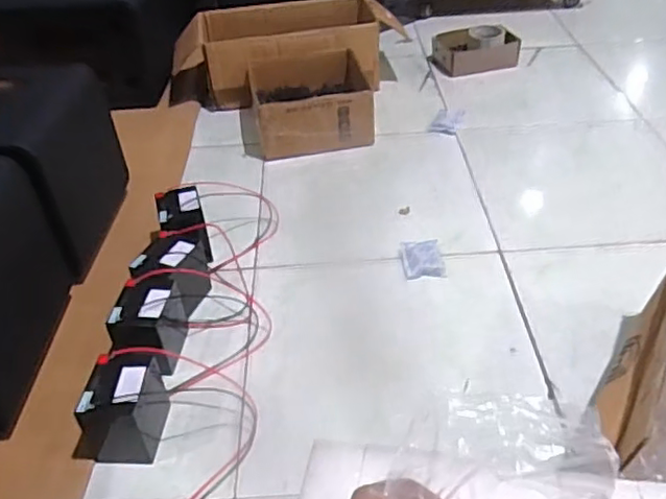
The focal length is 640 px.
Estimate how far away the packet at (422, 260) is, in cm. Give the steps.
Endpoints: (401, 261), (443, 261)
Physical size ≈ 6.8 cm
Size in pixels = 443 − 401 = 42 px
Depth = focal length × physical size / size in pixels = 640 × 6.8 / 42 = 103.6 cm
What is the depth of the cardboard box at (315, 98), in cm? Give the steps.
Endpoints: (241, 111), (374, 111)
Physical size ≈ 28.2 cm
Size in pixels = 374 − 241 = 133 px
Depth = focal length × physical size / size in pixels = 640 × 28.2 / 133 = 135.7 cm
